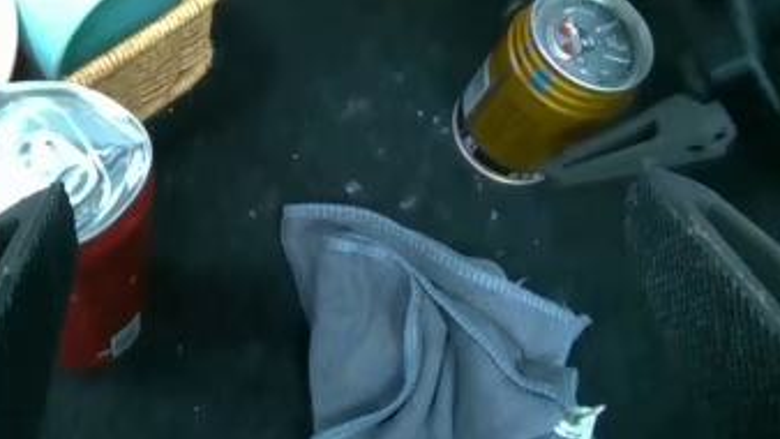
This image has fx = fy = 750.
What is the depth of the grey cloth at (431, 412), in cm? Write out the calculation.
True span ~ 10.9 cm
Endpoints: (314, 426), (573, 396)
Span in pixels = sqrt((573 - 314)**2 + (426 - 396)**2) = 261 px
Depth = focal length * true span / span in pixels = 750 * 10.9 / 261 = 31.3 cm
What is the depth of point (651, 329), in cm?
38.5
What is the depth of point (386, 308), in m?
0.332
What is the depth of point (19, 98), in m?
0.210
